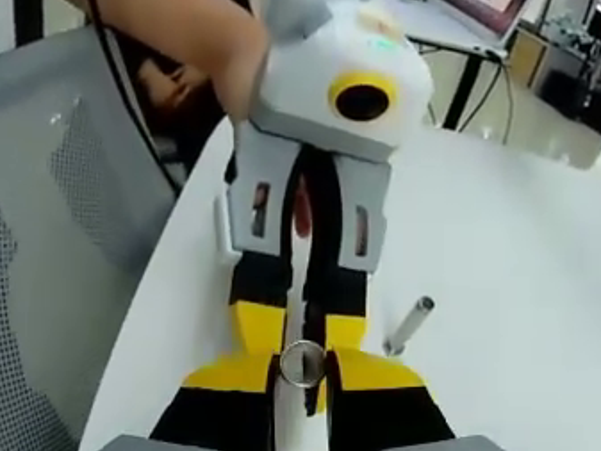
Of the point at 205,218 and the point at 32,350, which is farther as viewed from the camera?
the point at 205,218

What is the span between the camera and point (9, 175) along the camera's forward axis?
179 mm

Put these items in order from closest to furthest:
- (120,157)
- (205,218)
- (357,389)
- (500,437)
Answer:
(357,389) < (500,437) < (120,157) < (205,218)

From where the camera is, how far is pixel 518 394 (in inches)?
9.69

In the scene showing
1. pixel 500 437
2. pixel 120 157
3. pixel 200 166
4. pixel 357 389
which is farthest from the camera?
pixel 200 166

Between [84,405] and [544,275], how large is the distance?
45.1 cm

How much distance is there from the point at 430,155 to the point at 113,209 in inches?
16.45

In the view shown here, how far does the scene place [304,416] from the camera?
0.714ft

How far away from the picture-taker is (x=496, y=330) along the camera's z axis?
0.965ft

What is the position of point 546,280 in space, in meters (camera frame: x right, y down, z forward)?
(0.273, 0.068, 0.355)

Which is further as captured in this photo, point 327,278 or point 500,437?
point 500,437

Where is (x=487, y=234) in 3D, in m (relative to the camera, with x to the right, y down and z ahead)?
(0.214, 0.014, 0.397)

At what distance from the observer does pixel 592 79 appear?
3496mm

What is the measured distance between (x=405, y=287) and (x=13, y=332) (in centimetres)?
29.9

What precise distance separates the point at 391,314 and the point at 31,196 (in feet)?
0.90

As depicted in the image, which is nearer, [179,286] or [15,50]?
[15,50]

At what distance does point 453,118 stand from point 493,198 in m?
0.42

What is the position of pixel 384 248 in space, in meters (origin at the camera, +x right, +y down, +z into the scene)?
(0.078, 0.022, 0.348)

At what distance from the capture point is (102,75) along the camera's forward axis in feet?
0.80

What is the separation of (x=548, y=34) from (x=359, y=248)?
218.19 inches

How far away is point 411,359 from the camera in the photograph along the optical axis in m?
0.26

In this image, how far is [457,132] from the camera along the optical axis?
0.60 m

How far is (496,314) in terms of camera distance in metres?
0.31
